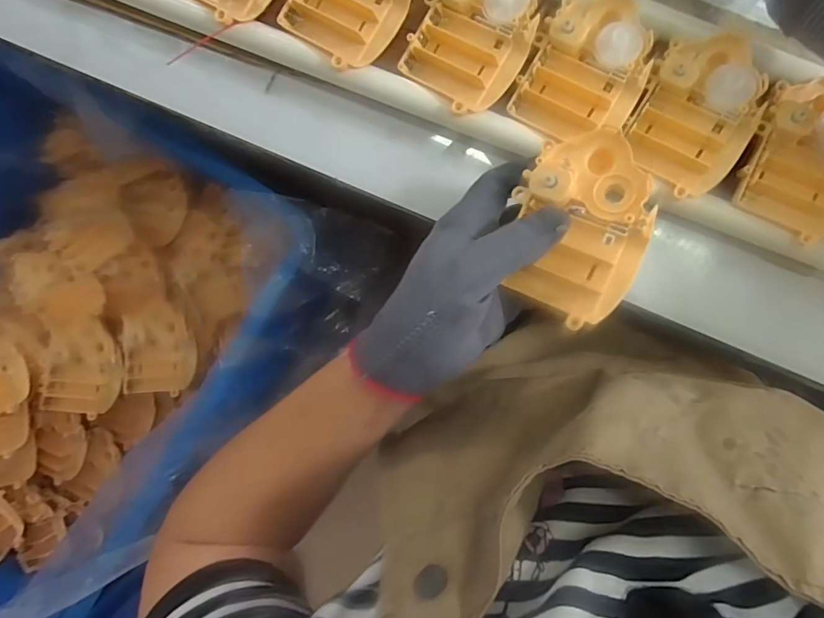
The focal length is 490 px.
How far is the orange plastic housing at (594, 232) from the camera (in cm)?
26.4
